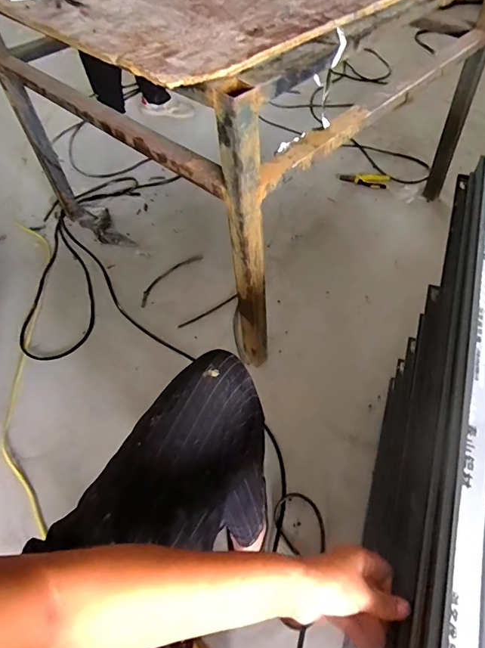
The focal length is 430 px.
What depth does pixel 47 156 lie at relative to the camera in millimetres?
1275

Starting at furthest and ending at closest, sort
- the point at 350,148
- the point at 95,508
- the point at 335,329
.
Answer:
1. the point at 350,148
2. the point at 335,329
3. the point at 95,508

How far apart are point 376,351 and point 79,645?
3.161ft

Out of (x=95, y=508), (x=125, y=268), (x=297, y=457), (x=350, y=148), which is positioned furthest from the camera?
(x=350, y=148)

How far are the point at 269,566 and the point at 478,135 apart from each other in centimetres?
204.9

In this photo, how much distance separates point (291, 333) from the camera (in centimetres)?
122.6

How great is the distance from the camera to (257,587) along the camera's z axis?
38.7 centimetres

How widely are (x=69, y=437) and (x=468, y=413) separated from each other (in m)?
0.911

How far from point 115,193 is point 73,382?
76.5 cm

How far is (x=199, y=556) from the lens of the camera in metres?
0.392

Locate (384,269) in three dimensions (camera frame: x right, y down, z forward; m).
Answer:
(0.456, -0.176, 1.336)

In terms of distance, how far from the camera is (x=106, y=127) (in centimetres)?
88.7

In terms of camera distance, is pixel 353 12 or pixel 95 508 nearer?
pixel 95 508

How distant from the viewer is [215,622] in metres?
0.380

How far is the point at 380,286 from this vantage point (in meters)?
1.284

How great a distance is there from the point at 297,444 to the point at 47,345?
28.95 inches

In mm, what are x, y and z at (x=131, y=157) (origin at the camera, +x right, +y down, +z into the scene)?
(-468, -702, 1782)

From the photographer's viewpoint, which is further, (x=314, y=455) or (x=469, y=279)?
(x=314, y=455)

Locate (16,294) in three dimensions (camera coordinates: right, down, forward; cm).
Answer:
(-70.7, -9.6, 136.6)

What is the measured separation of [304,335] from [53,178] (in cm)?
90.1

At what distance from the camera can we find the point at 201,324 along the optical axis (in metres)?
1.263

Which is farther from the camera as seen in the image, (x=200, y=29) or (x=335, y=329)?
(x=335, y=329)

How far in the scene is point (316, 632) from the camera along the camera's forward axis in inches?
31.80
